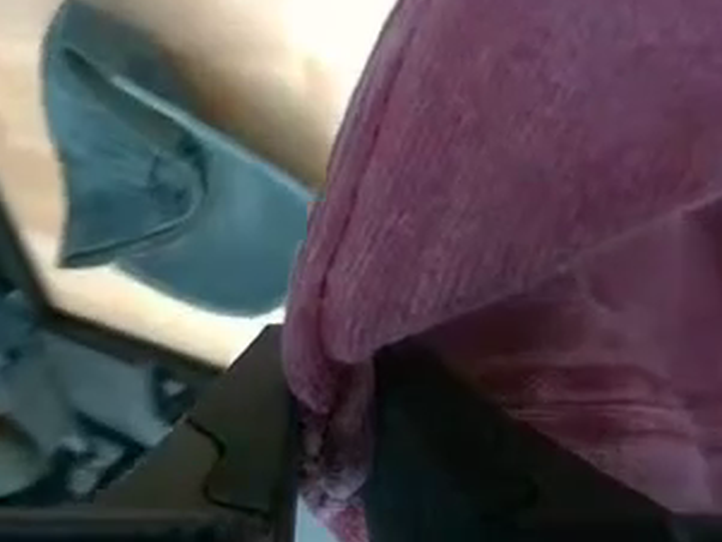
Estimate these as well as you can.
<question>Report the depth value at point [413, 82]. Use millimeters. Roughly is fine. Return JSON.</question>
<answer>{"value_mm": 95}</answer>
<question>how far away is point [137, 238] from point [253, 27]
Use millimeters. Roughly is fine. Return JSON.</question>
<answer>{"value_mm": 185}</answer>
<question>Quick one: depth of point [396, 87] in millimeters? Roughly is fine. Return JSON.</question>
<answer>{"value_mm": 96}</answer>
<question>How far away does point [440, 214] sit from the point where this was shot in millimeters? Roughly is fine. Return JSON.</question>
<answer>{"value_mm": 97}</answer>
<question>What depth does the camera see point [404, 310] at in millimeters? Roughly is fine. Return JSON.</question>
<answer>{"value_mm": 96}</answer>
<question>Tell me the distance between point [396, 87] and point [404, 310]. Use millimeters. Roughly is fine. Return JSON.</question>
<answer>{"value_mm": 27}</answer>
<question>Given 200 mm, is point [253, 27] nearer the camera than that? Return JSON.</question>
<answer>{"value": false}</answer>
